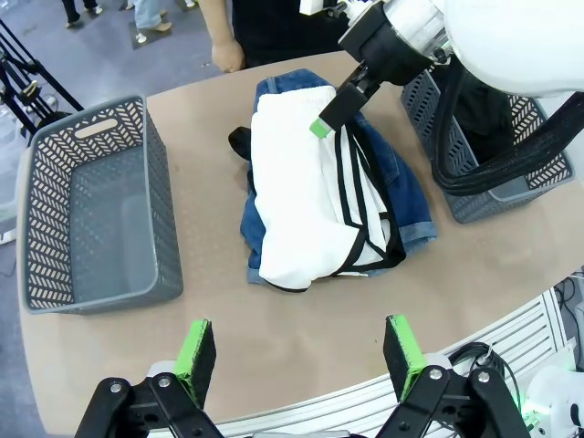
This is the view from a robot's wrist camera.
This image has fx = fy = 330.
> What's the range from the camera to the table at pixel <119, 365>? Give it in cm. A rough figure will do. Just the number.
43
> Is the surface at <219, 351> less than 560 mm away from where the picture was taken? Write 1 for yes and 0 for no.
1
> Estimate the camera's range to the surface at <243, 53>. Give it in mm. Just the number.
760
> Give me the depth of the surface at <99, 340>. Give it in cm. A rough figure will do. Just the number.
44
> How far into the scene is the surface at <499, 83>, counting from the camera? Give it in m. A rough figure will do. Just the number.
0.17
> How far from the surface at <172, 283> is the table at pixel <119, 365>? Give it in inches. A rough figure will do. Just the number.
7
